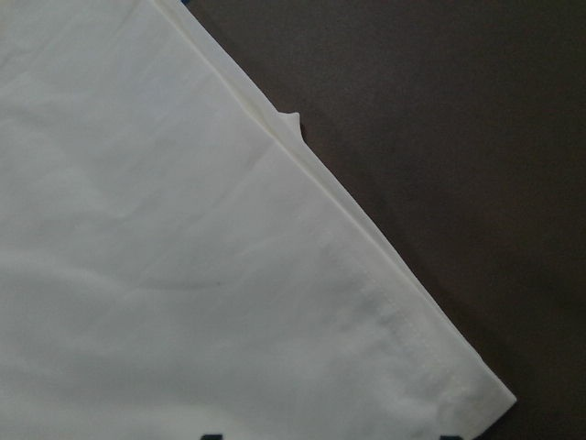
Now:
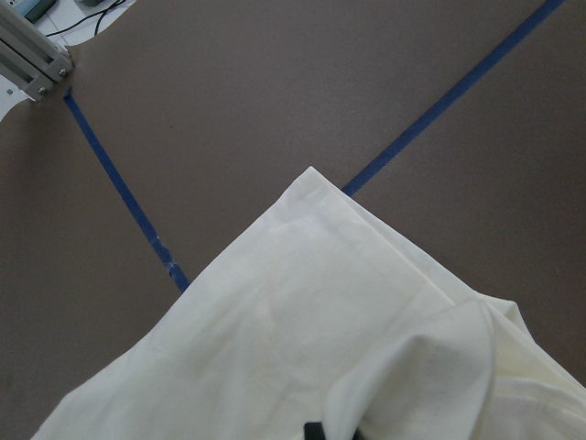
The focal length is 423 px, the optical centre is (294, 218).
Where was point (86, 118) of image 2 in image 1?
out of view
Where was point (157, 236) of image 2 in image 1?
out of view
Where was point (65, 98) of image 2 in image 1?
out of view
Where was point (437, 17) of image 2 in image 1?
out of view
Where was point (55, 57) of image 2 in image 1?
out of view
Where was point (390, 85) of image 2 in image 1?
out of view
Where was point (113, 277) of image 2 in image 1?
out of view
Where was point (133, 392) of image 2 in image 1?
out of view
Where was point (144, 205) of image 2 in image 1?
out of view
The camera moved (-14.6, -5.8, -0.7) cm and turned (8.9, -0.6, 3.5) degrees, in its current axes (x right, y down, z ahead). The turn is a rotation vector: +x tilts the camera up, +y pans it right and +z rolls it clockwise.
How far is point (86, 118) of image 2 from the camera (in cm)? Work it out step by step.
Same point in image 1: out of view, so can't triangulate
Depth ≈ 46.9 cm
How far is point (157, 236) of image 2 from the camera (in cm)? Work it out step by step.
Same point in image 1: out of view, so can't triangulate
Depth ≈ 36.6 cm
